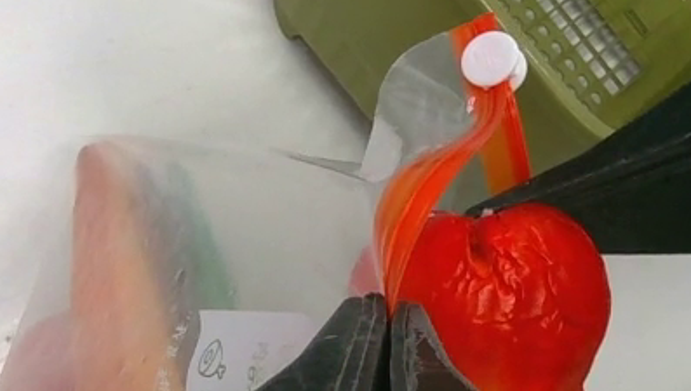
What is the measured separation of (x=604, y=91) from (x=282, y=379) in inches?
20.10

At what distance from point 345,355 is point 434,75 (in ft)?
0.401

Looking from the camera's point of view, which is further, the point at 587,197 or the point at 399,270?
the point at 587,197

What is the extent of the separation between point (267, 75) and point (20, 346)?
207 millimetres

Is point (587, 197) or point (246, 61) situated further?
point (246, 61)

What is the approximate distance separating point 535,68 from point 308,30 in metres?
0.170

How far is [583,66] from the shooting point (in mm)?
556

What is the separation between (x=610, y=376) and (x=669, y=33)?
0.294 metres

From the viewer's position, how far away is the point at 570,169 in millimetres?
184

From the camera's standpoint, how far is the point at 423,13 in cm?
36.2

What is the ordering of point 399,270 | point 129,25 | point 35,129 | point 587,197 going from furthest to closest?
point 129,25
point 35,129
point 587,197
point 399,270

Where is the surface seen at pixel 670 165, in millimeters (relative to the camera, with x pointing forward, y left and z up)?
(171, -76, 7)

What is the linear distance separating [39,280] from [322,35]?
0.658 feet

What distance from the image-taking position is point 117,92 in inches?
16.87

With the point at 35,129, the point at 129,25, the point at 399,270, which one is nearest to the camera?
the point at 399,270

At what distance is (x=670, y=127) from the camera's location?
170 millimetres

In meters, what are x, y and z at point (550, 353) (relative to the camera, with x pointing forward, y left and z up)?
(0.152, -0.043, -0.033)

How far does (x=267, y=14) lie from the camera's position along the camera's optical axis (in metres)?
0.485

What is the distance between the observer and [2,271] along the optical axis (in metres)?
0.374

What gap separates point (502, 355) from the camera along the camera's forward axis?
150 millimetres

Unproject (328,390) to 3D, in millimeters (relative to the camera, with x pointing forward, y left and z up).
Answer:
(96, 2, -25)

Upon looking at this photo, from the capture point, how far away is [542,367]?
0.498 feet
